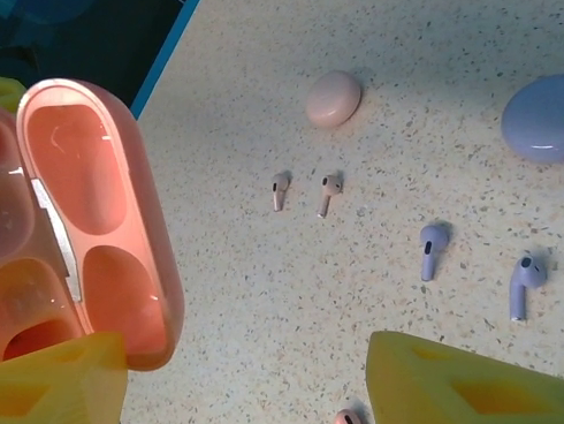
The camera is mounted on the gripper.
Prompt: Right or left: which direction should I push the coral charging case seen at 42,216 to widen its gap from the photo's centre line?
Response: left

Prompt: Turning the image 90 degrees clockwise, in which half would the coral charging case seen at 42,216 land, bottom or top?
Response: top

